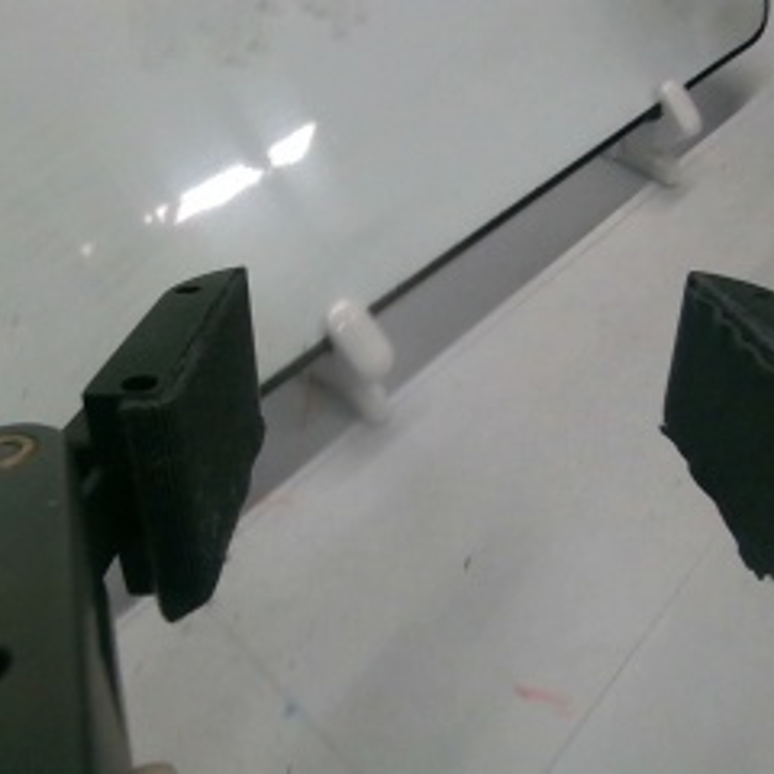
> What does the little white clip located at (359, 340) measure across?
1.4 cm
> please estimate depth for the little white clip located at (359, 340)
Around 18.5 cm.
